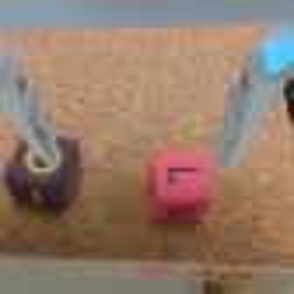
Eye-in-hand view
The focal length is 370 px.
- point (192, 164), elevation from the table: 3.6 centimetres
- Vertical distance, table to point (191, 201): 3.3 centimetres
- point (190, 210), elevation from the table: 1.9 centimetres
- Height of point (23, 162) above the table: 3.5 centimetres
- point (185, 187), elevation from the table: 3.6 centimetres
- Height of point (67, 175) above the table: 3.4 centimetres
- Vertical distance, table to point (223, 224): 0.0 centimetres
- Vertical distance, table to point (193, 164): 3.6 centimetres
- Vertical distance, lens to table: 23.3 centimetres
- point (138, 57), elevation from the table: 0.0 centimetres
